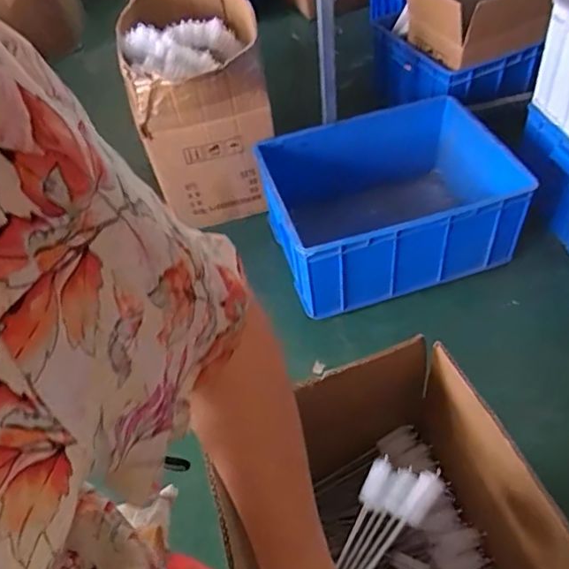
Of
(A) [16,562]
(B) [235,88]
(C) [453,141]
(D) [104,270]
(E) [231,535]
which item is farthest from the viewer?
(C) [453,141]

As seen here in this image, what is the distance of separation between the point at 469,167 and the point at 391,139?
0.217 metres

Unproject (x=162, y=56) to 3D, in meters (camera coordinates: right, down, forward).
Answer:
(-0.270, -0.504, 1.209)

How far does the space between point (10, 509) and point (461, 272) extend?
119.9cm

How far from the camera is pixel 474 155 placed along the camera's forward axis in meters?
1.365

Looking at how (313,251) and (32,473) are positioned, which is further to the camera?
(313,251)

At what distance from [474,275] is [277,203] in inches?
19.49

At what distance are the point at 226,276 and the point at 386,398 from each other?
0.511 meters

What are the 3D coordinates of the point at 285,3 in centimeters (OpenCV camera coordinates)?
(0.7, -115.9, 224.3)

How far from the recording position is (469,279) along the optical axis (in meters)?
1.269

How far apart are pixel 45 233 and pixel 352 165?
1.357 metres

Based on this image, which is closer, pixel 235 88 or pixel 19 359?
pixel 19 359

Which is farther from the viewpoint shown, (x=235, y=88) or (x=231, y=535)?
(x=235, y=88)

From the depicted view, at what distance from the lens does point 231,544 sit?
51.0cm

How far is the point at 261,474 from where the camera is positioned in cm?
36.7

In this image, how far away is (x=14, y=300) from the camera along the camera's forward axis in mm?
165

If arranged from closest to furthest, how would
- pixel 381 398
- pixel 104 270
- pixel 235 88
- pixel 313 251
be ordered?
pixel 104 270
pixel 381 398
pixel 313 251
pixel 235 88

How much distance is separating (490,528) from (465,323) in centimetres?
67.2

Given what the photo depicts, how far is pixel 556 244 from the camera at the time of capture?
127.3 centimetres

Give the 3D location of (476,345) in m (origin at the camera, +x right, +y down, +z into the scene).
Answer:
(0.454, 0.143, 1.260)

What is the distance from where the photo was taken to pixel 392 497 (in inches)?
21.09

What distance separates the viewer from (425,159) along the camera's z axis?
1492 millimetres

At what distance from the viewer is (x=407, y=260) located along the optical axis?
1169mm
